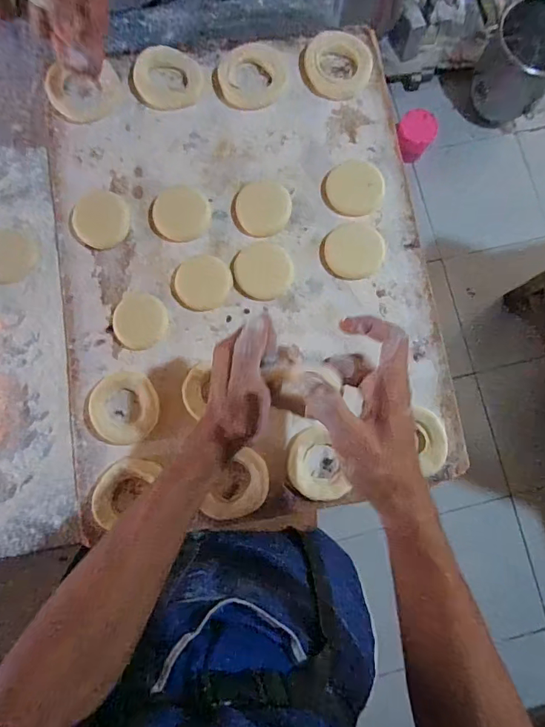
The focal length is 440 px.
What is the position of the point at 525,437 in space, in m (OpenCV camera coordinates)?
(0.769, 0.226, 1.326)

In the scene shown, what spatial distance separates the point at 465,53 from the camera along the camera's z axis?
1.548m

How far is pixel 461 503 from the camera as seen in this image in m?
1.449

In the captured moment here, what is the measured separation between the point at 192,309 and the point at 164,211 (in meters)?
0.124

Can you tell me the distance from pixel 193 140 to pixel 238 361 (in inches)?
13.06

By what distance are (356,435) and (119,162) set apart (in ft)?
1.452

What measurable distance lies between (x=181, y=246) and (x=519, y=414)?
1233mm

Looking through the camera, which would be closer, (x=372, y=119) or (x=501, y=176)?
(x=372, y=119)

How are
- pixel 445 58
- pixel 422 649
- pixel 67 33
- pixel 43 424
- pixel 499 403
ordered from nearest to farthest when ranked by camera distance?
pixel 422 649 < pixel 67 33 < pixel 43 424 < pixel 499 403 < pixel 445 58

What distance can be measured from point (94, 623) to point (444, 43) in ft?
6.393

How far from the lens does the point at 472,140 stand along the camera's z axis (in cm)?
164.4

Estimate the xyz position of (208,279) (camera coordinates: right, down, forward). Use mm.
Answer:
(-72, -95, 495)

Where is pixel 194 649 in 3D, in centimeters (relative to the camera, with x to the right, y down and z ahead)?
(-6.5, 24.1, 36.7)

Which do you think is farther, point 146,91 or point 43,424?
point 146,91

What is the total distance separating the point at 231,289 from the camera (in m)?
0.493

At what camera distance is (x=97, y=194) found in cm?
51.0

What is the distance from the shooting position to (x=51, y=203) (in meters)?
0.511

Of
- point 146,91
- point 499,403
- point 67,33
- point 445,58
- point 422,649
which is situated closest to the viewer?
point 422,649

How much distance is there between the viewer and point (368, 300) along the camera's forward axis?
0.496m

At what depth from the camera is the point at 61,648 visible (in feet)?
0.989

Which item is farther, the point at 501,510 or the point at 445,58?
the point at 445,58

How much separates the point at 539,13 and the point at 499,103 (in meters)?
0.257

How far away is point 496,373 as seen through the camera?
1364 mm
